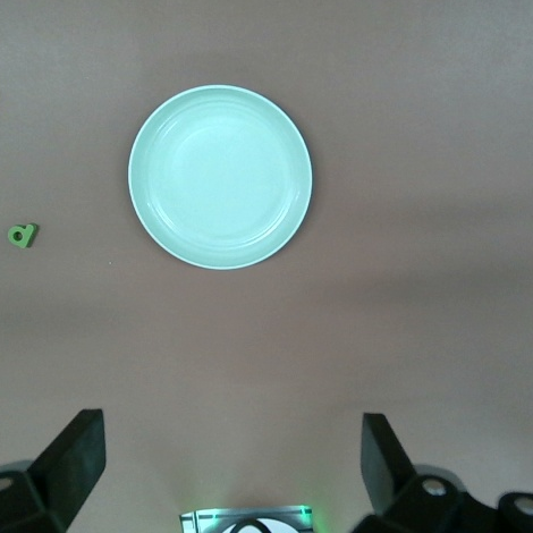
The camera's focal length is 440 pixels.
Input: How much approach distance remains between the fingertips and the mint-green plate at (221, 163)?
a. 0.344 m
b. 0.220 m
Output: a
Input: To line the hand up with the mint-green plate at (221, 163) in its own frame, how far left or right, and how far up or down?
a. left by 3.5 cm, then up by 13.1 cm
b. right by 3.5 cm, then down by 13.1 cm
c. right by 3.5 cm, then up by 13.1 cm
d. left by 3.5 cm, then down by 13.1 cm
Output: a
